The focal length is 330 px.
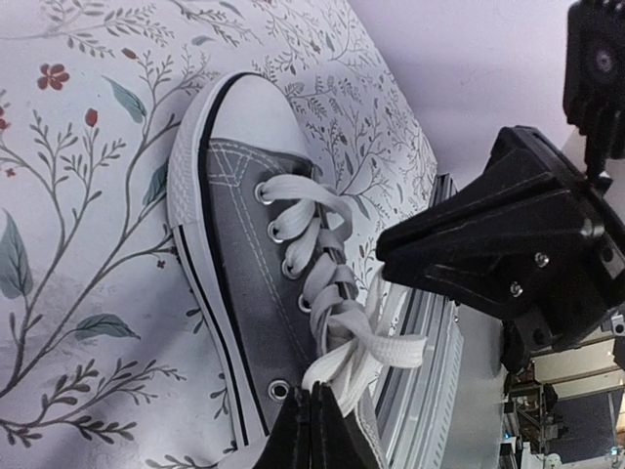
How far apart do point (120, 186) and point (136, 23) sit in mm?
105

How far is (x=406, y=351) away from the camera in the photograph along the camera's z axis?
0.09 m

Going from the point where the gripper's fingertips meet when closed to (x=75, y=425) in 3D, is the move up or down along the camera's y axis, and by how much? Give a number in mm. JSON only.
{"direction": "down", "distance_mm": 19}

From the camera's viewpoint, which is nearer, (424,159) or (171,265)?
(171,265)

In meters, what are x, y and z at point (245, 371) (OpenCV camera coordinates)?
(-0.026, 0.057, 0.124)

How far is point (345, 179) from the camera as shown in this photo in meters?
0.28

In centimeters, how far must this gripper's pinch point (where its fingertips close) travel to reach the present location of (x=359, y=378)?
2.1

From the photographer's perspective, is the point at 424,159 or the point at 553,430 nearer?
the point at 424,159

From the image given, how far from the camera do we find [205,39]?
19.4cm

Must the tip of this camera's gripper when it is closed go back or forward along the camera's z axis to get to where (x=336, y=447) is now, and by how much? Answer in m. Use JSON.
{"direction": "back", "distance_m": 0.032}

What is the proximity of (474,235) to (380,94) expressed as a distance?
0.39m

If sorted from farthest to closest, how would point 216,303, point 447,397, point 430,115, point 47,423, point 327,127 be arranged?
point 430,115 > point 447,397 > point 327,127 > point 216,303 > point 47,423

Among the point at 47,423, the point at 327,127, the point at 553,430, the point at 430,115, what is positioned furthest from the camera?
the point at 553,430

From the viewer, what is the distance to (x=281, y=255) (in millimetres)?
131

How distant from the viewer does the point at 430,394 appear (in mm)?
304

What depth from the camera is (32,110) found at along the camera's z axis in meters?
0.10

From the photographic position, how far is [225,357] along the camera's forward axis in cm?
14.1

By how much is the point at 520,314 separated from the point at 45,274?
0.20 meters

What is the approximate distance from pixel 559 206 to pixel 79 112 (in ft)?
0.65

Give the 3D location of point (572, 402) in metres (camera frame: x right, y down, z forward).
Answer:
(2.668, 1.743, 2.333)

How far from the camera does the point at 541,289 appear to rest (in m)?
0.12

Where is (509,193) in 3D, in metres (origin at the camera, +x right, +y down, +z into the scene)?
(0.075, -0.014, 0.110)

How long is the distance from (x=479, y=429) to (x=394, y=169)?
0.43 meters

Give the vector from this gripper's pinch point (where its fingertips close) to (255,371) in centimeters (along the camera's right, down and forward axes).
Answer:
(-2.1, 0.2, 2.5)

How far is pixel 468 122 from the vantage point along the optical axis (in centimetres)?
57.9

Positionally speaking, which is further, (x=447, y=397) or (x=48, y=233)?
(x=447, y=397)

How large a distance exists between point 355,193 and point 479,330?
0.41 metres
